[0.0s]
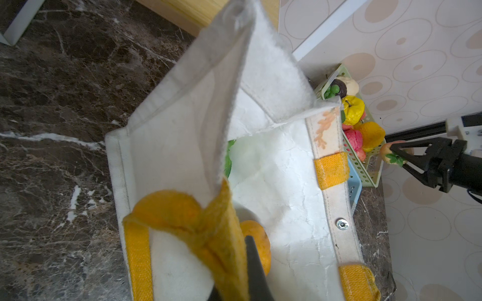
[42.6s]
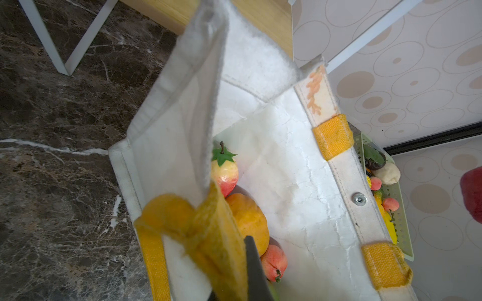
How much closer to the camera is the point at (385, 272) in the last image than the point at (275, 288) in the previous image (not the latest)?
0.075 m
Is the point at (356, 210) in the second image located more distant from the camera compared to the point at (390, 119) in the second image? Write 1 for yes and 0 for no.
0
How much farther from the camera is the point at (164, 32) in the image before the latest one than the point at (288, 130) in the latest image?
0.125 m
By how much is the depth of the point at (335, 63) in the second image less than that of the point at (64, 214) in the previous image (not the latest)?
0.035 m
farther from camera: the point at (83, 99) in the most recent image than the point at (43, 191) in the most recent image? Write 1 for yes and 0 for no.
1
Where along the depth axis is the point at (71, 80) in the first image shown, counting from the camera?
About 0.230 m
